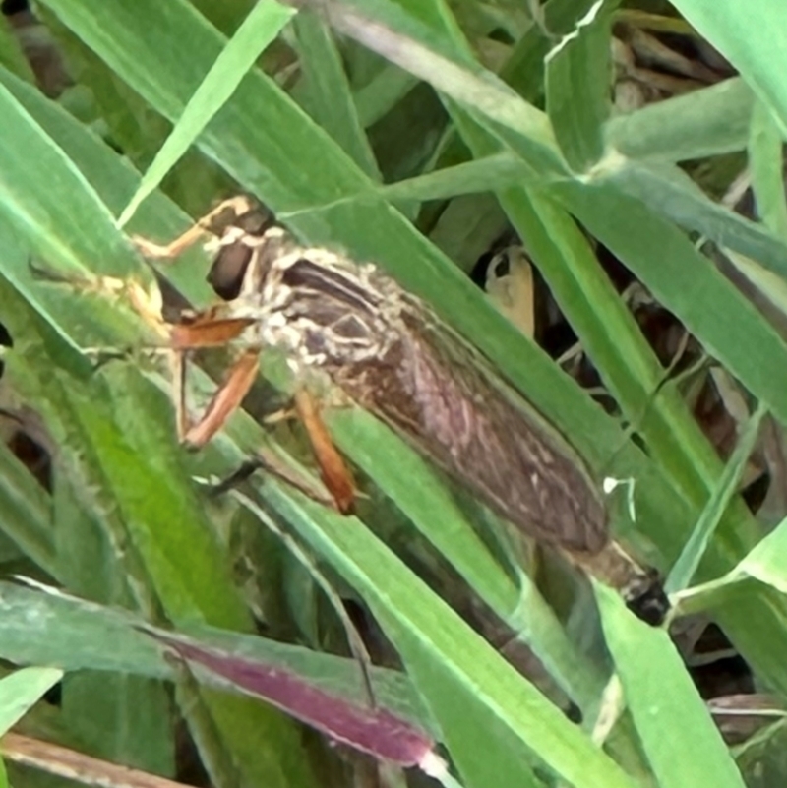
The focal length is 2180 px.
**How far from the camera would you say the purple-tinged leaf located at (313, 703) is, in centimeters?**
About 7.8 centimeters from the camera.

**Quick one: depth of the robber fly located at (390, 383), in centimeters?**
It's 8.2 centimeters away.

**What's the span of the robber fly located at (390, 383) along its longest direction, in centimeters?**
Around 2.4 centimeters long.

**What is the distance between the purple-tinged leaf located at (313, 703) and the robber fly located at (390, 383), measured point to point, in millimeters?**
approx 13 millimeters

